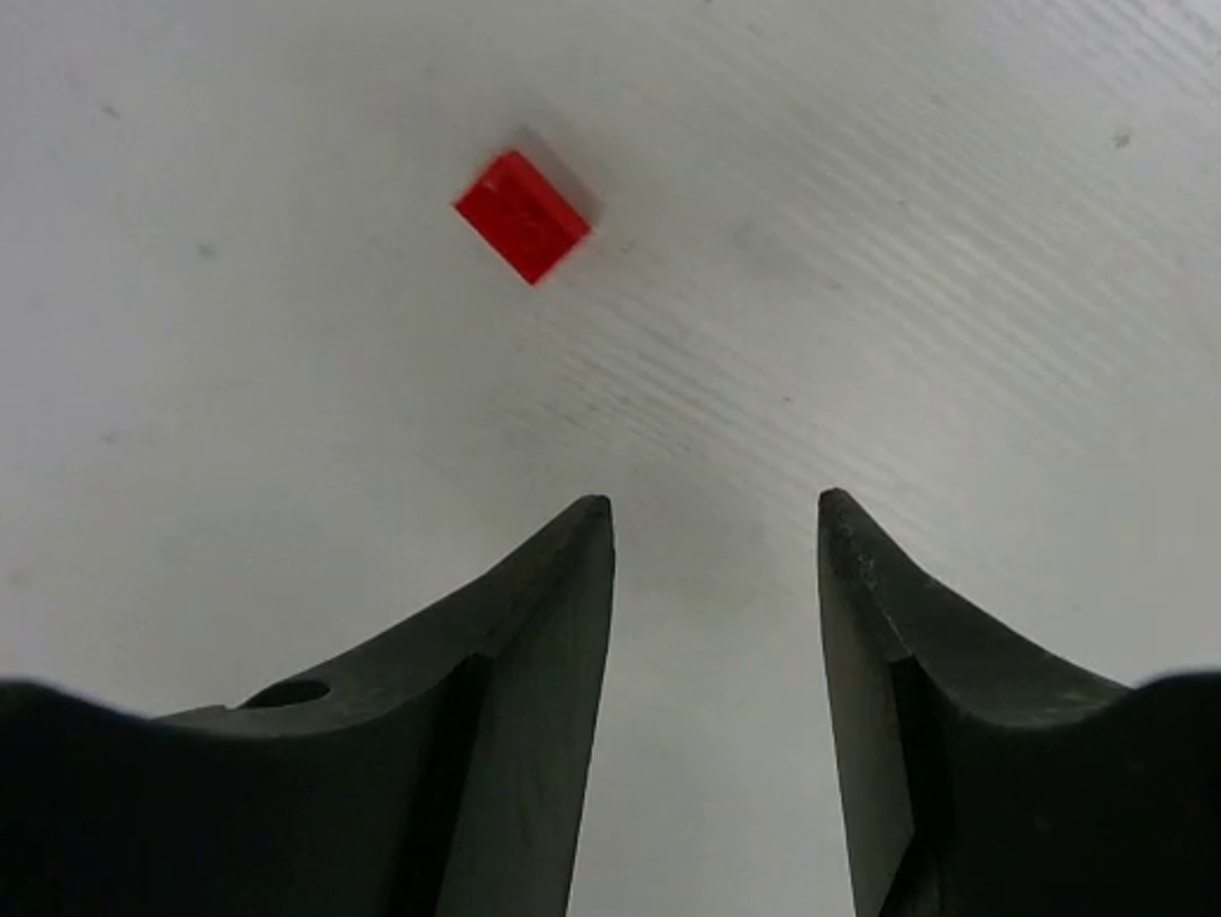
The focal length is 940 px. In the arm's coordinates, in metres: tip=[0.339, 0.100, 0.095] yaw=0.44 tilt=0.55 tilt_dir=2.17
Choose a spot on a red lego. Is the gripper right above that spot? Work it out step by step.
Red lego: at (515, 208)
Going straight down, the gripper lands at: (754, 381)
Offset right in the image: about -0.047 m
Offset up in the image: about 0.041 m
Image right, in the arm's axes = (cos(yaw), sin(yaw)) = (cos(0.44), sin(0.44)) = (0.905, 0.426)
Image up, in the arm's axes = (-sin(yaw), cos(yaw)) = (-0.426, 0.905)
Move = offset right * image right + offset up * image up = -0.047 * (0.905, 0.426) + 0.041 * (-0.426, 0.905) = (-0.060, 0.017) m
Target = tip + move = (0.339, 0.100) + (-0.060, 0.017) = (0.279, 0.117) m
Distance to move = sqrt((-0.060)^2 + 0.017^2) = 0.062 m
Lined up (within 0.02 m)? 0.062 >= 0.02, so no
